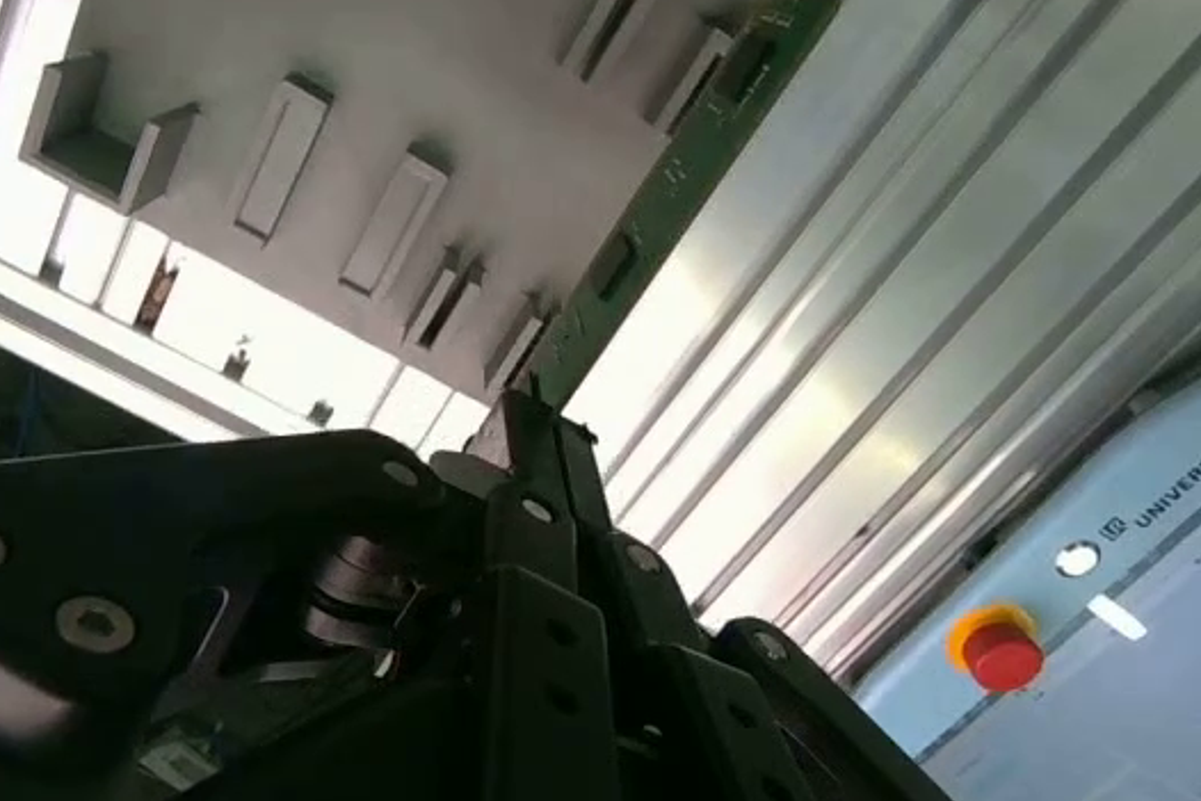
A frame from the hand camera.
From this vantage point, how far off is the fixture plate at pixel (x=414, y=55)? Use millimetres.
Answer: The depth is 308 mm.
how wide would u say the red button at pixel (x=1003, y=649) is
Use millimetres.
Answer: I'd say 31 mm.
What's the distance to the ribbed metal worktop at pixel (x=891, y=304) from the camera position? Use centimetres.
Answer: Approximately 35.5 cm.
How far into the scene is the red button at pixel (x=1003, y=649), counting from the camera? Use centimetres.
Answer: Roughly 37.5 cm from the viewpoint.
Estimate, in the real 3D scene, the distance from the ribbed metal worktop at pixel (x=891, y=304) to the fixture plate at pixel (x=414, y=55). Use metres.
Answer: Roughly 0.205 m.
